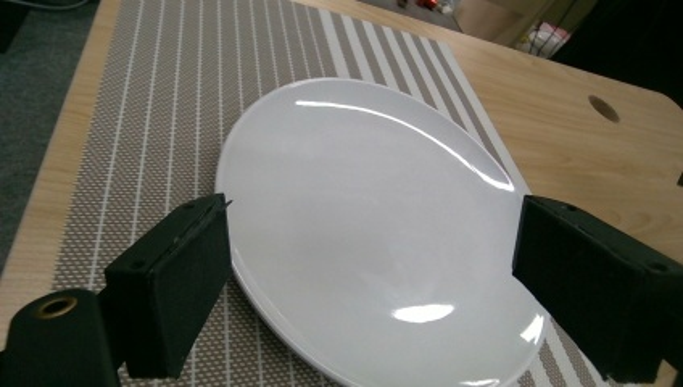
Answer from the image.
Quick one: depth of the plate located at (363, 218)?
=> 20.3 centimetres
Give me the range from the camera to point (116, 194).
=> 16.0 centimetres
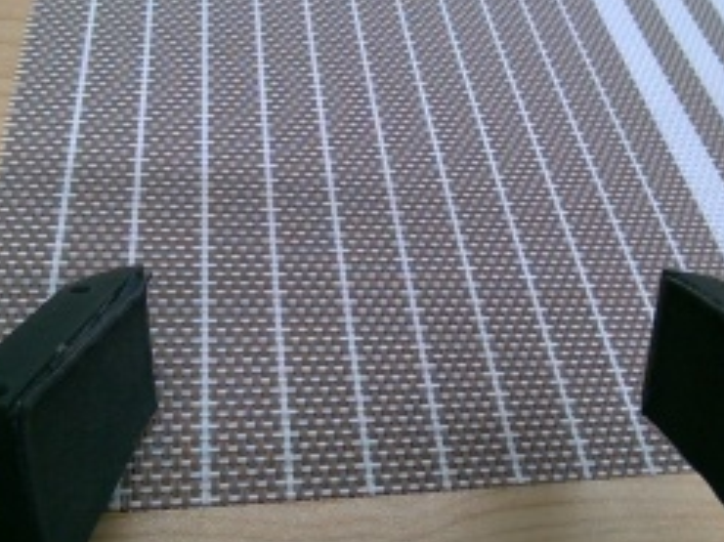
Quick one: depth of point (65, 411)?
=> 6.6 centimetres
Give me the range from the camera to point (488, 224).
=> 13.8 centimetres
